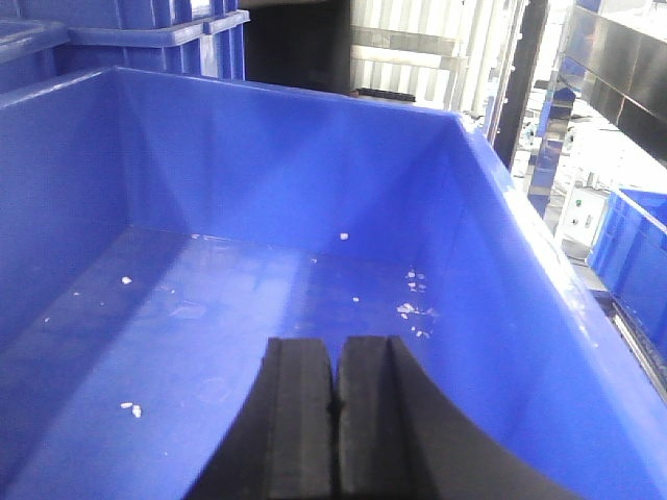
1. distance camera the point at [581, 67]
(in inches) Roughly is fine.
Approx. 29 inches.
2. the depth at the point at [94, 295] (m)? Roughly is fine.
Approx. 0.44 metres.
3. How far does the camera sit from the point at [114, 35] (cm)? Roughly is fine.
Approx. 49 centimetres.
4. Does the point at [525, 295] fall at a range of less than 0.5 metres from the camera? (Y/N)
Y.
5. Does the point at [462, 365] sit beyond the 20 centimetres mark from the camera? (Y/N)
Y.
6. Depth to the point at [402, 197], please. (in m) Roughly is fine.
Approx. 0.51 metres.
